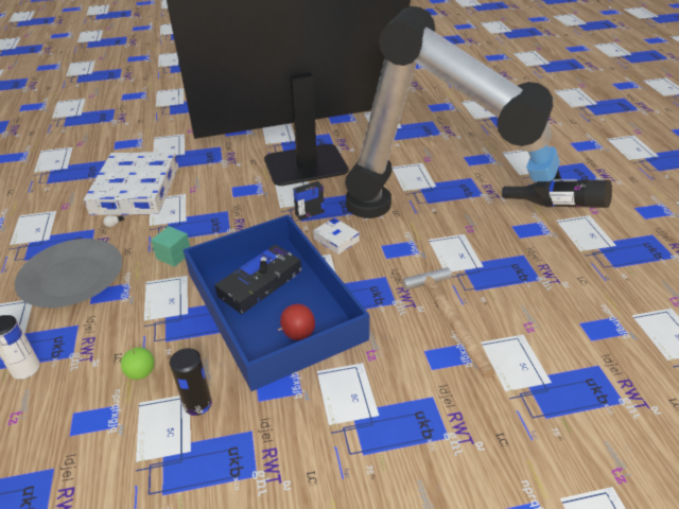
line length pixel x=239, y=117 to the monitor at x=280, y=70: 16 centimetres
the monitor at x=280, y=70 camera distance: 152 centimetres
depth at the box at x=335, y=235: 143 centimetres
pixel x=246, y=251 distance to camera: 142 centimetres
